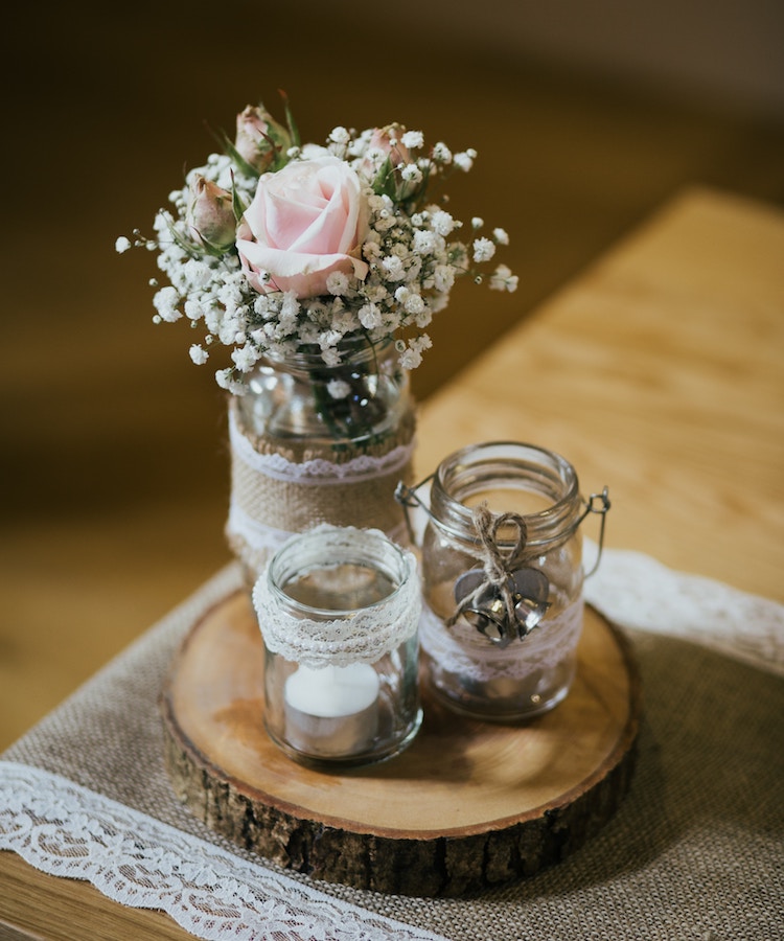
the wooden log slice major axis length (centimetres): 19.6
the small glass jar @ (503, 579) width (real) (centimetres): 6.8
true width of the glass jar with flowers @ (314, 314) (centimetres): 14.6
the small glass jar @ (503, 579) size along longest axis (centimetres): 12.0
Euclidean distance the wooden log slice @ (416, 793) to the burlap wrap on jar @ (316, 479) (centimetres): 14.1
